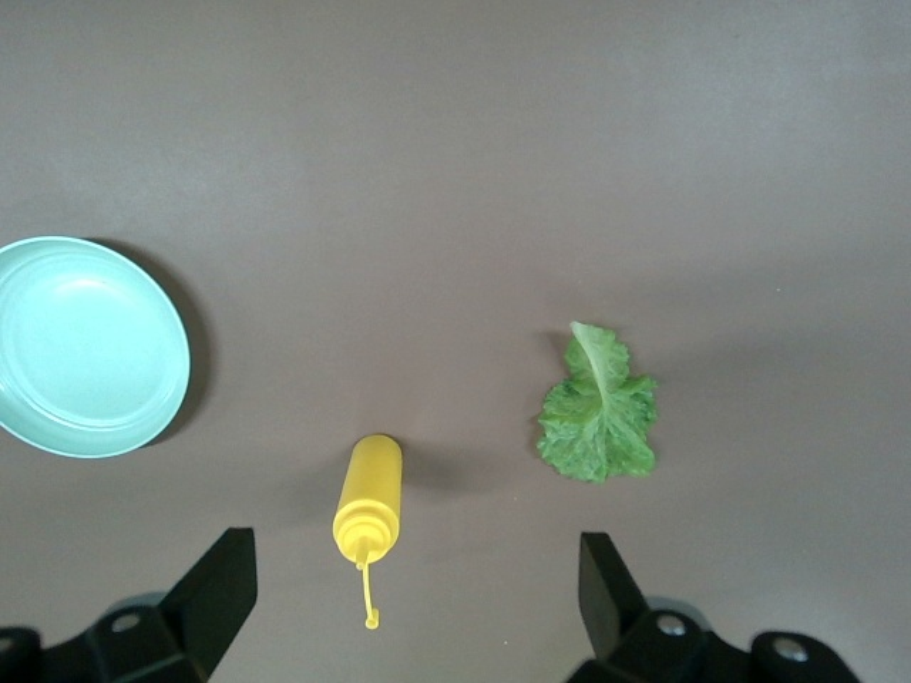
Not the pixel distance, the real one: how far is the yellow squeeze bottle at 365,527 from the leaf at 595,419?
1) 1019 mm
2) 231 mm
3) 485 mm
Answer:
2
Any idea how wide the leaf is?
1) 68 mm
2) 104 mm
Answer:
2
